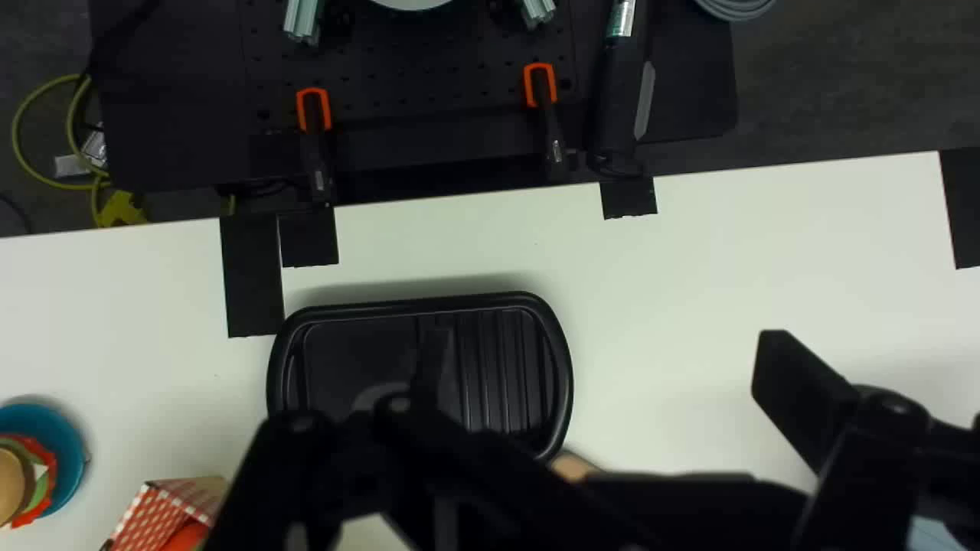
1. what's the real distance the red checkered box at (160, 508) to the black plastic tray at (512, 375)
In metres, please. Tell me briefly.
Roughly 0.294 m.
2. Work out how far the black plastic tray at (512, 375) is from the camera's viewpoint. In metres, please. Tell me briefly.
Its depth is about 0.505 m.
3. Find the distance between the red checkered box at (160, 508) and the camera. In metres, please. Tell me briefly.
Roughly 0.425 m from the viewpoint.
